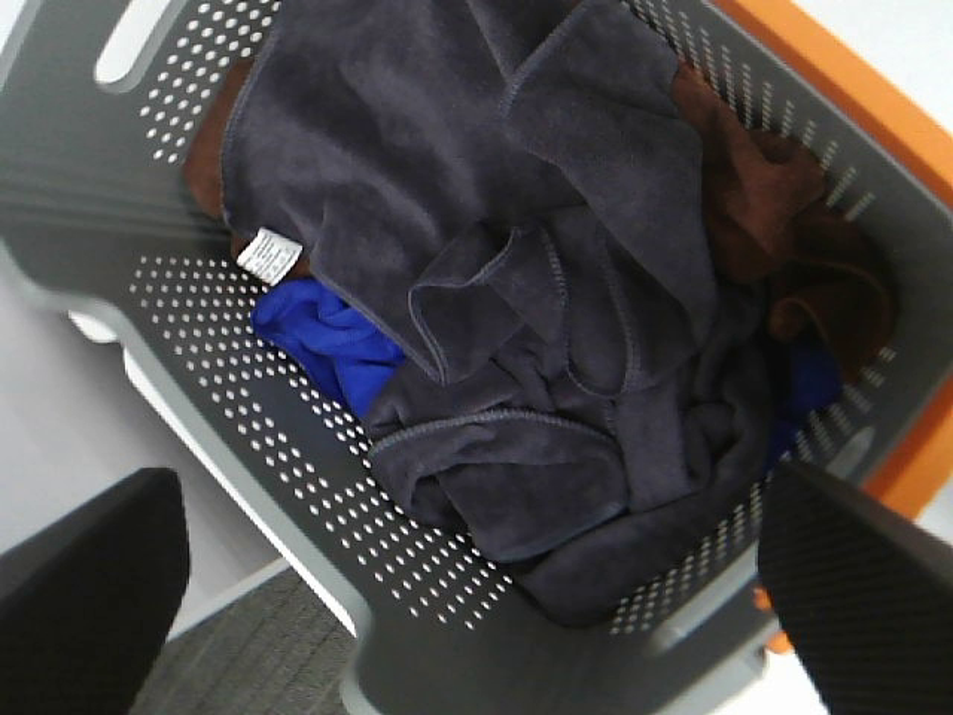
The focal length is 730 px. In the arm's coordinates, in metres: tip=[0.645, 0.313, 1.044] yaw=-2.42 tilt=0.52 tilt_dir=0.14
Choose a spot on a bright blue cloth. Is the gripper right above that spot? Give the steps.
Bright blue cloth: pixel (349, 358)
Going straight down, the gripper lands at: (682, 359)
Gap right in the picture ≈ -0.185 m
Gap up in the picture ≈ -0.015 m
Picture right, in the arm's axes = (cos(yaw), sin(yaw)) = (cos(-2.42), sin(-2.42)) = (-0.751, -0.661)
Picture up, in the arm's axes = (-sin(yaw), cos(yaw)) = (0.661, -0.751)
Move = gap right * picture right + gap up * picture up = -0.185 * (-0.751, -0.661) + (-0.015) * (0.661, -0.751) = (0.129, 0.134) m
New position = tip + move = (0.645, 0.313) + (0.129, 0.134) = (0.774, 0.447) m
Distance to move = sqrt(0.129^2 + 0.134^2) = 0.186 m
Lined up (within 0.02 m)? 0.186 >= 0.02, so no
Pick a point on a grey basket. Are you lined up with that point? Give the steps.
Grey basket: pixel (107, 239)
Going straight down, the gripper lands at: (682, 359)
Gap right in the picture ≈ -0.287 m
Gap up in the picture ≈ 0.048 m
Picture right, in the arm's axes = (cos(yaw), sin(yaw)) = (cos(-2.42), sin(-2.42)) = (-0.751, -0.661)
Picture up, in the arm's axes = (-sin(yaw), cos(yaw)) = (0.661, -0.751)
Move = gap right * picture right + gap up * picture up = -0.287 * (-0.751, -0.661) + 0.048 * (0.661, -0.751) = (0.247, 0.154) m
New position = tip + move = (0.645, 0.313) + (0.247, 0.154) = (0.892, 0.467) m
Distance to move = sqrt(0.247^2 + 0.154^2) = 0.291 m
Lined up (within 0.02 m)? 0.291 >= 0.02, so no
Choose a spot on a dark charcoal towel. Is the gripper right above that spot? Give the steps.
Dark charcoal towel: pixel (481, 164)
Going straight down, the gripper lands at: (682, 359)
Gap right in the picture ≈ -0.116 m
Gap up in the picture ≈ 0.094 m
Picture right, in the arm's axes = (cos(yaw), sin(yaw)) = (cos(-2.42), sin(-2.42)) = (-0.751, -0.661)
Picture up, in the arm's axes = (-sin(yaw), cos(yaw)) = (0.661, -0.751)
Move = gap right * picture right + gap up * picture up = -0.116 * (-0.751, -0.661) + 0.094 * (0.661, -0.751) = (0.149, 0.006) m
New position = tip + move = (0.645, 0.313) + (0.149, 0.006) = (0.794, 0.319) m
Distance to move = sqrt(0.149^2 + 0.006^2) = 0.149 m
Lined up (within 0.02 m)? 0.149 >= 0.02, so no
